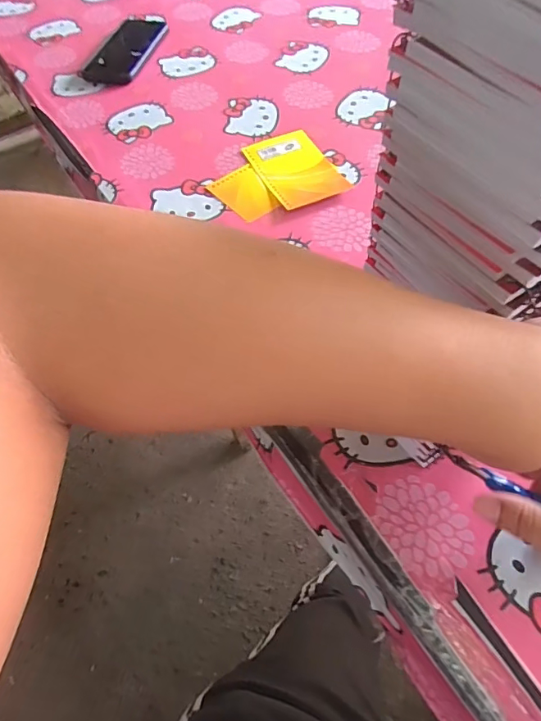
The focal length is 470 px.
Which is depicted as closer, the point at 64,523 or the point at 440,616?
the point at 440,616

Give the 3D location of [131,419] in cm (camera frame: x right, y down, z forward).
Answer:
(-4.1, 1.7, 13.7)

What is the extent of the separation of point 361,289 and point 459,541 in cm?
23.8

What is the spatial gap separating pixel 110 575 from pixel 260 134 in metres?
1.036

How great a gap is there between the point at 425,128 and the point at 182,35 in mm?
695

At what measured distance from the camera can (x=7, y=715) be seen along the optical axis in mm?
943

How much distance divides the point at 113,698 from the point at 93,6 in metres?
1.325

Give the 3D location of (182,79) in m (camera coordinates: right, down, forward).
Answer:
(-0.123, -0.393, 0.657)

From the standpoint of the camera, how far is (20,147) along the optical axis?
51.77 inches

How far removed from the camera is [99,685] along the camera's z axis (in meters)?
0.997

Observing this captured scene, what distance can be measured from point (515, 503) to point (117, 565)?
42.94 inches

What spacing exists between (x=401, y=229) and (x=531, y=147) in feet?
0.281

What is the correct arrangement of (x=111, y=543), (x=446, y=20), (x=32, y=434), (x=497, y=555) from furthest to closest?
(x=111, y=543) → (x=497, y=555) → (x=446, y=20) → (x=32, y=434)

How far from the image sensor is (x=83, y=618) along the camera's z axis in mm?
1076

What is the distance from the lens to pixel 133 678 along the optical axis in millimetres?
1006

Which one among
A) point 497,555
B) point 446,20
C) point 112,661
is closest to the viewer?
point 446,20

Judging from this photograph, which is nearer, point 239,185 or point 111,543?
point 239,185

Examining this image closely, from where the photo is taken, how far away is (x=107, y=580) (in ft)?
3.681

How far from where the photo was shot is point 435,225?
0.214m

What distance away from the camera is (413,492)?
0.334 m

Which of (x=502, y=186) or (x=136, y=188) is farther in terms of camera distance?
(x=136, y=188)

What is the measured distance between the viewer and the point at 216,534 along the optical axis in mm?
1156

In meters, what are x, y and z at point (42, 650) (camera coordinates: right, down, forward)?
(-0.500, 0.635, 1.027)
